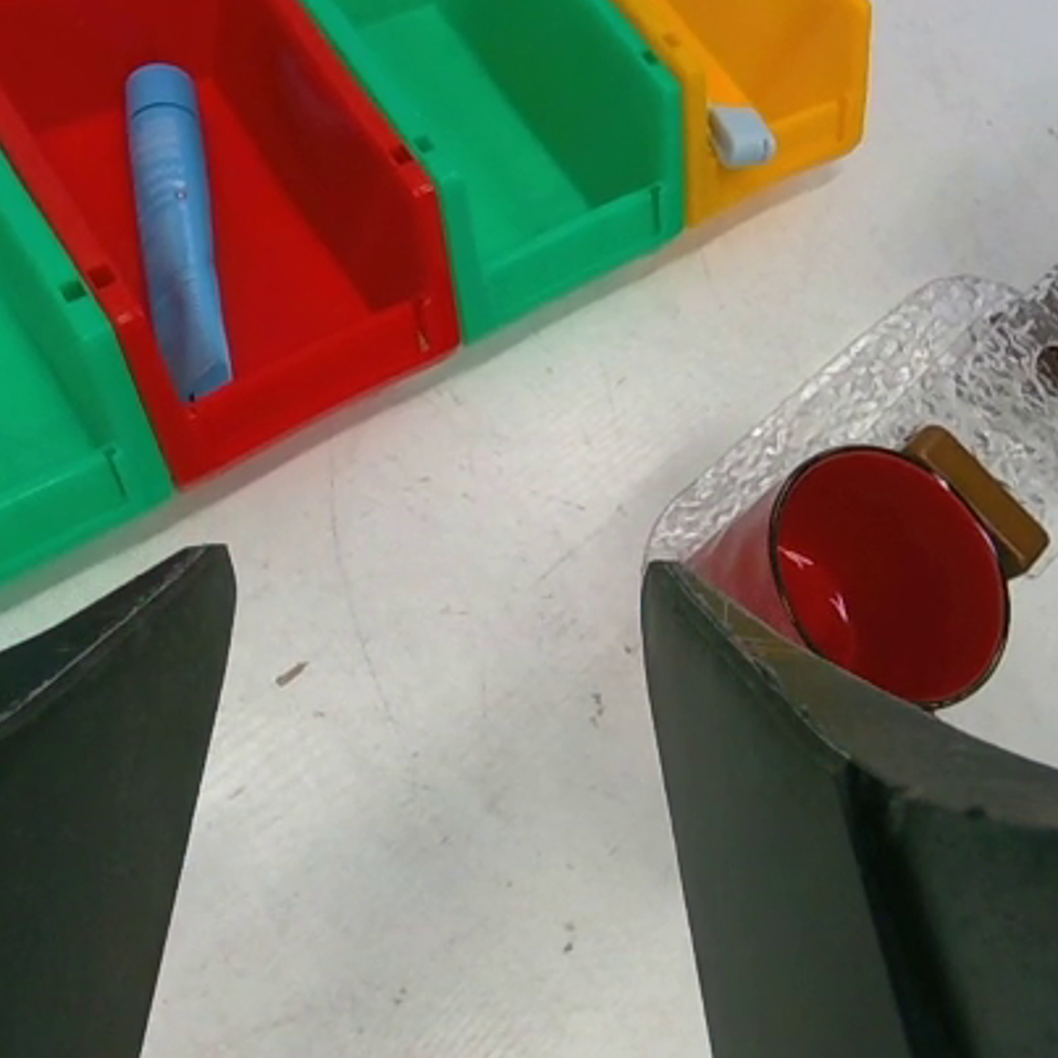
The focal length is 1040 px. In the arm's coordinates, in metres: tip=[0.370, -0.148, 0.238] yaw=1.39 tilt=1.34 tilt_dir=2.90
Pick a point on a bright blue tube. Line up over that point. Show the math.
Bright blue tube: at (166, 140)
Where the gripper would land: (291, 790)
Error right in the picture: about -0.072 m
Error up in the picture: about 0.228 m
Picture right, in the arm's axes = (cos(yaw), sin(yaw)) = (cos(1.39), sin(1.39)) = (0.180, 0.984)
Picture up, in the arm's axes = (-sin(yaw), cos(yaw)) = (-0.984, 0.180)
Move = error right * picture right + error up * picture up = -0.072 * (0.180, 0.984) + 0.228 * (-0.984, 0.180) = (-0.237, -0.030) m
Target = tip + move = (0.370, -0.148) + (-0.237, -0.030) = (0.133, -0.178) m
Length of the move = sqrt((-0.237)^2 + (-0.030)^2) = 0.239 m
Lined up already (within 0.02 m)? 0.239 >= 0.02, so no
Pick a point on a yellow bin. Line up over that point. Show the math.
Yellow bin: at (754, 17)
Where the gripper would land: (291, 790)
Error right in the picture: about 0.186 m
Error up in the picture: about 0.363 m
Picture right, in the arm's axes = (cos(yaw), sin(yaw)) = (cos(1.39), sin(1.39)) = (0.180, 0.984)
Picture up, in the arm's axes = (-sin(yaw), cos(yaw)) = (-0.984, 0.180)
Move = error right * picture right + error up * picture up = 0.186 * (0.180, 0.984) + 0.363 * (-0.984, 0.180) = (-0.324, 0.248) m
Target = tip + move = (0.370, -0.148) + (-0.324, 0.248) = (0.046, 0.100) m
Length of the move = sqrt((-0.324)^2 + 0.248^2) = 0.408 m
Lined up already (within 0.02 m)? 0.408 >= 0.02, so no
